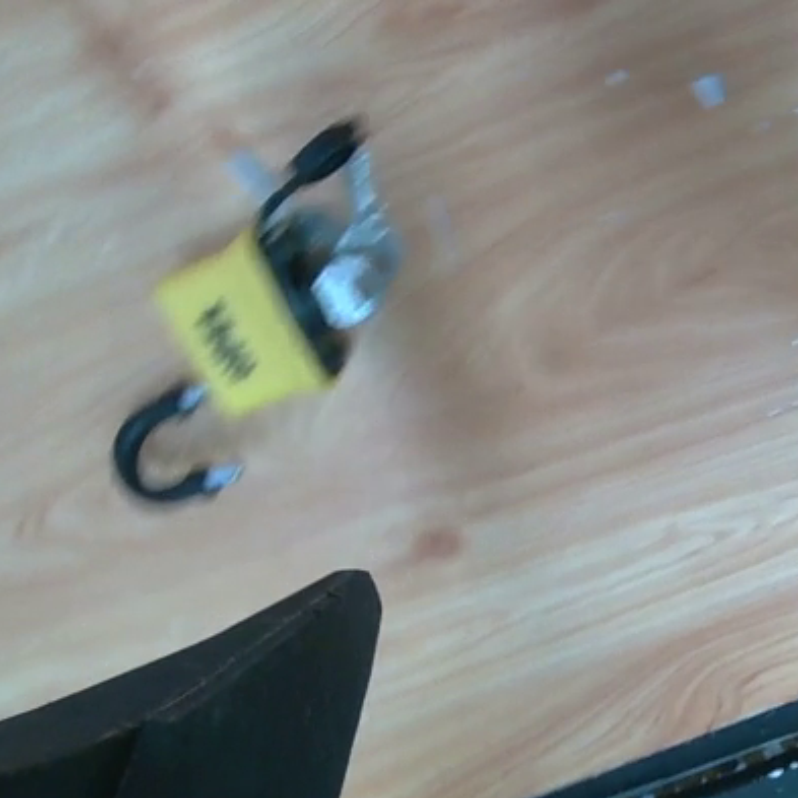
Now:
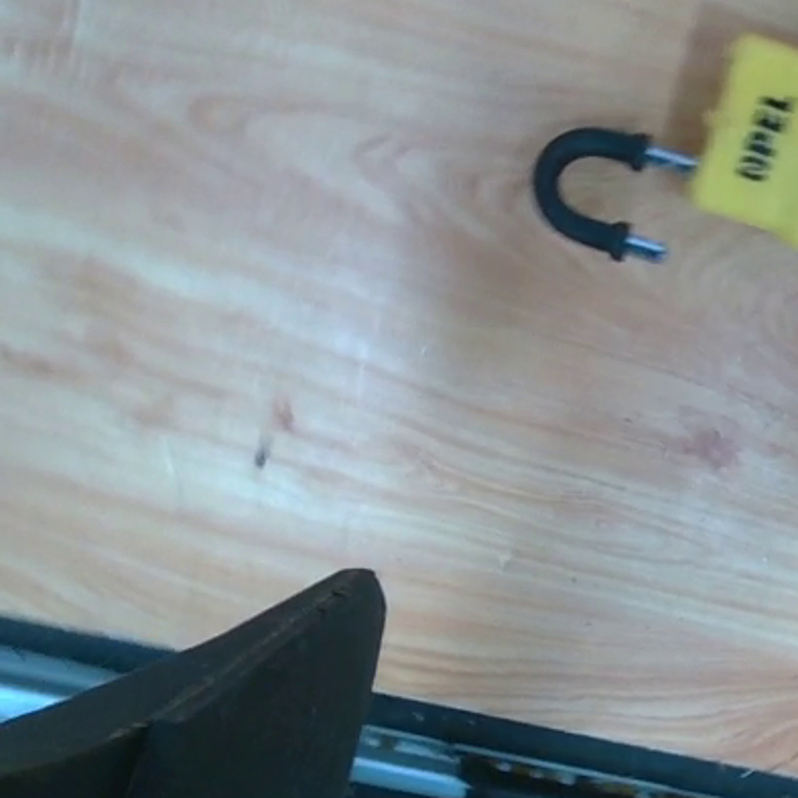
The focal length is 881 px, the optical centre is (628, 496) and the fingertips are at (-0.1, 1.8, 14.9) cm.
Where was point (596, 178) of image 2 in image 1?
[177, 436]
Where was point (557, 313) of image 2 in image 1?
[239, 538]
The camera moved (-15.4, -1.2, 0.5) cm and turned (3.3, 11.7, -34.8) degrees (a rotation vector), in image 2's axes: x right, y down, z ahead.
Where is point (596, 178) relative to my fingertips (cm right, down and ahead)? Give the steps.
Match in image 1: (177, 436)
Lens distortion: small
With the camera's turn undone = (177, 436) rotated by (-3.3, -11.7, 34.8) degrees = (59, 148)
Disparity in x = 59 − 596 = -537 px
Pixels from centre = 59 − 628 = -569 px
Depth = (focal length × move right − pixels from centre × move ahead) / disparity = (881 × (-15.4) − (-569) × 0.5) / (-537) = (-13567.4 − (-284.5)) / (-537) = -13282.9 / (-537) = 24.7 cm
Right of the camera = (x − centre x) × depth / focal length = (596 − 628) × 24.7 / 881 = -0.9 cm
Down from the camera = (y − centre y) × depth / focal length = (178 − 496) × 24.7 / 881 = -8.9 cm
From the fingertips = (right, down, depth) − fingertips = (-0.9, -8.9, 24.7) − (-0.1, 1.8, 14.9) = (-0.8, -10.7, 9.8) cm
Between the fingers? no
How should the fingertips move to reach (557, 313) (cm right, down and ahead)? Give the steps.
Match in image 1: (239, 538)
Lens distortion: small
With the camera's turn undone = (239, 538) rotated by (-3.3, -11.7, 34.8) degrees = (50, 280)
Disparity in x = 50 − 557 = -507 px
Pixels from centre = 50 − 628 = -578 px
Depth = (focal length × move right − pixels from centre × move ahead) / disparity = (881 × (-15.4) − (-578) × 0.5) / (-507) = (-13567.4 − (-289)) / (-507) = -13278.4 / (-507) = 26.2 cm
Right of the camera = (x − centre x) × depth / focal length = (557 − 628) × 26.2 / 881 = -2.1 cm
Down from the camera = (y − centre y) × depth / focal length = (313 − 496) × 26.2 / 881 = -5.4 cm
From the fingertips = (right, down, depth) − fingertips = (-2.1, -5.4, 26.2) − (-0.1, 1.8, 14.9) = (-2.0, -7.2, 11.3) cm
Between the fingers? no
